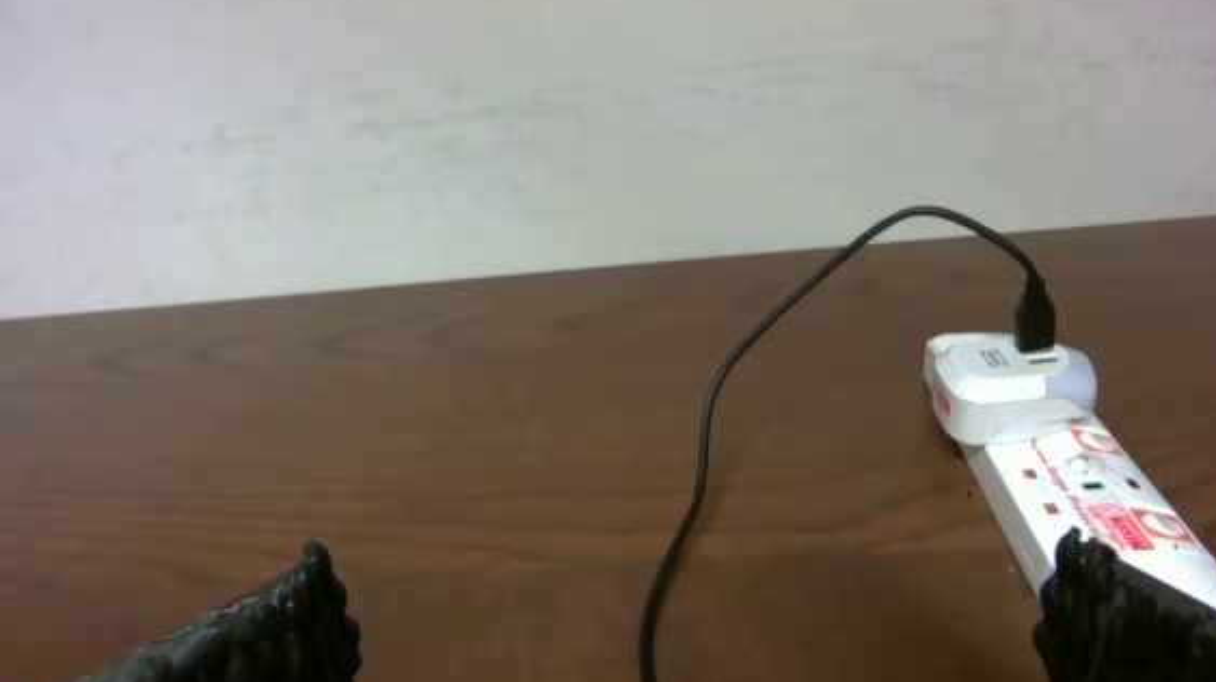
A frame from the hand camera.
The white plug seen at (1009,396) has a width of 0.049 m.
